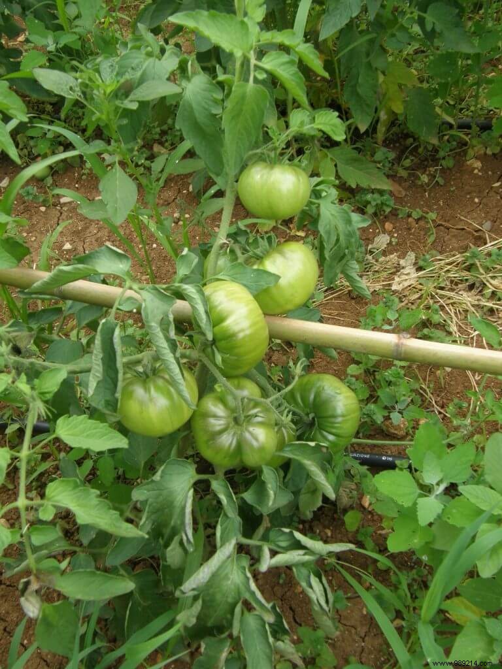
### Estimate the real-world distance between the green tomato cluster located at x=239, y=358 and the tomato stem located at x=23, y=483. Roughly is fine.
22 centimeters

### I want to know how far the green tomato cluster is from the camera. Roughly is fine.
78 centimeters

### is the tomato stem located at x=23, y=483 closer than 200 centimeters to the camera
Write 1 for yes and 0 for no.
1

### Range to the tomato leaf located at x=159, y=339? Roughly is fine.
71 centimeters

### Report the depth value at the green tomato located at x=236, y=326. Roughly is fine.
75 centimeters

